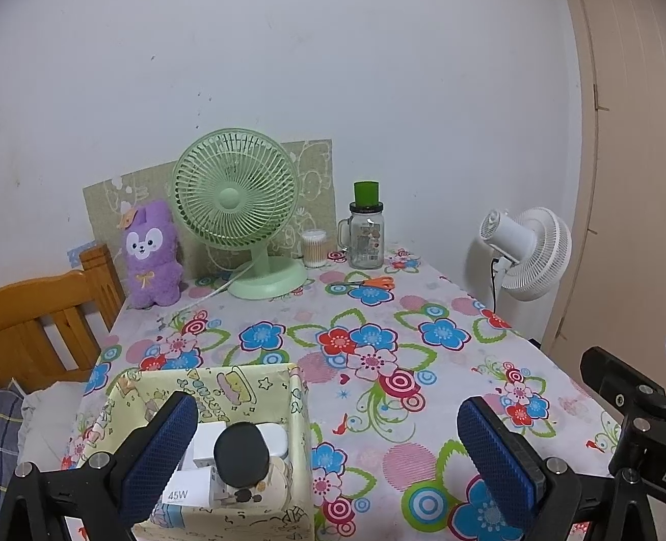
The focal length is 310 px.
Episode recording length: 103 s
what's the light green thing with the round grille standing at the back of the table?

a desk fan

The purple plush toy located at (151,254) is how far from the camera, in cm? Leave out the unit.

56.9

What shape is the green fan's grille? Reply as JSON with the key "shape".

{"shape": "round"}

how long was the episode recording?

103 seconds

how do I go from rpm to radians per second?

Multiply the rpm by 2π and divide by 60, so about 0.1047 rad/s per rpm.

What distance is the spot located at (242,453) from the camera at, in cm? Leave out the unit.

24.3

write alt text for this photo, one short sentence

A robot gripper faces a table with a floral cover, holding a fan, a plush toy, a jar and a box of small items.

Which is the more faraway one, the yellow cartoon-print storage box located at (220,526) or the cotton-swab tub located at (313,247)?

cotton-swab tub

